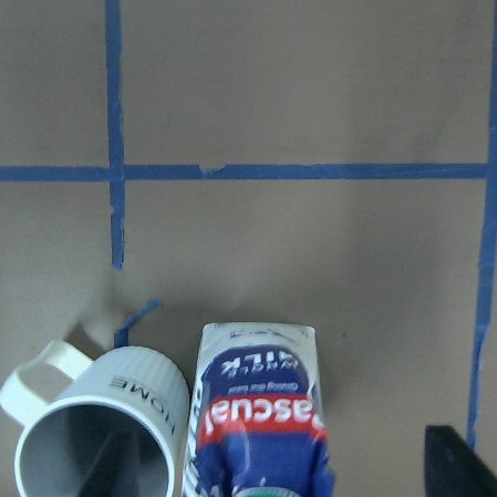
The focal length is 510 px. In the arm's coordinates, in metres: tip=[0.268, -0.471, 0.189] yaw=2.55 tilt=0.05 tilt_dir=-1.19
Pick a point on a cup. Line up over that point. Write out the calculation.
Cup: at (131, 391)
Where the gripper would land: (276, 415)
Error right in the image: about -0.077 m
Error up in the image: about -0.020 m (as if seen from straight overhead; perspective puts the point's pixel above the landing spot)
Image right, in the arm's axes = (cos(yaw), sin(yaw)) = (cos(2.55), sin(2.55)) = (-0.830, 0.558)
Image up, in the arm's axes = (-sin(yaw), cos(yaw)) = (-0.558, -0.830)
Move = error right * image right + error up * image up = -0.077 * (-0.830, 0.558) + (-0.020) * (-0.558, -0.830) = (0.075, -0.026) m
Goal = tip + move = (0.268, -0.471) + (0.075, -0.026) = (0.343, -0.497) m
Distance to move = sqrt(0.075^2 + (-0.026)^2) = 0.079 m
Lined up before moving (within 0.02 m)? 0.079 >= 0.02, so no
